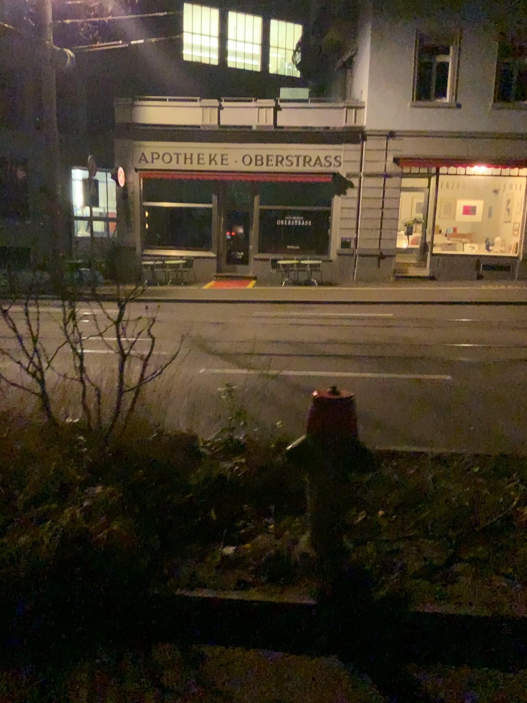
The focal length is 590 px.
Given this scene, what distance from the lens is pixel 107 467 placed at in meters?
3.01

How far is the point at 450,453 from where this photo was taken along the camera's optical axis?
353 centimetres

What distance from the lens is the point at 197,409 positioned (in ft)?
11.4

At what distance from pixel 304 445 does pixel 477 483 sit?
1276 millimetres

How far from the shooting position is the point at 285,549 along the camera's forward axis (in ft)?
8.35

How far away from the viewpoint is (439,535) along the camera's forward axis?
106 inches

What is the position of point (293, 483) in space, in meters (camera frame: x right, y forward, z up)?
(0.16, 2.96, -0.71)

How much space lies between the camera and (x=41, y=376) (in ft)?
9.74

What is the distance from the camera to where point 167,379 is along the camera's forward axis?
3525 mm

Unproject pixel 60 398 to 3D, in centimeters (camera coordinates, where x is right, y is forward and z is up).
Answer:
(-115, 334, -31)

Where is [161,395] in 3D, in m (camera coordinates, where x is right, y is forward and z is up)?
(-0.60, 3.51, -0.31)

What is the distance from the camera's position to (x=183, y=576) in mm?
2439

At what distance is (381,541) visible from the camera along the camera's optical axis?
2.63m

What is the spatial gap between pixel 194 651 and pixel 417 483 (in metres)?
1.56

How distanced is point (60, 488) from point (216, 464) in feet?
2.69
